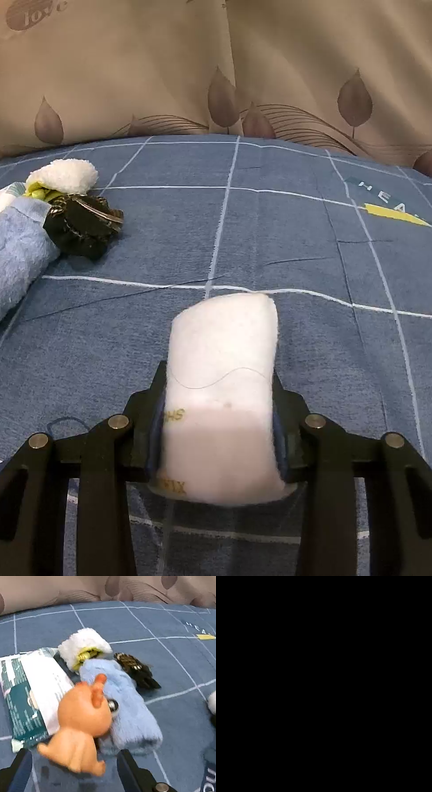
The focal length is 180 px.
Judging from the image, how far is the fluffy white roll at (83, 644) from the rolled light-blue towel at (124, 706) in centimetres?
9.1 cm
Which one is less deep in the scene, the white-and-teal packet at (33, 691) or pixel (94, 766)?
pixel (94, 766)
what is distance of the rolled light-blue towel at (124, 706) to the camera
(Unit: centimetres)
17.0 cm
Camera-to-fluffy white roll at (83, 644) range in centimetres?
21.1 cm
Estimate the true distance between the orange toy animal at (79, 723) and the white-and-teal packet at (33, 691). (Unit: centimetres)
7.6 cm
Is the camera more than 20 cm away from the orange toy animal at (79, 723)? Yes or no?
no
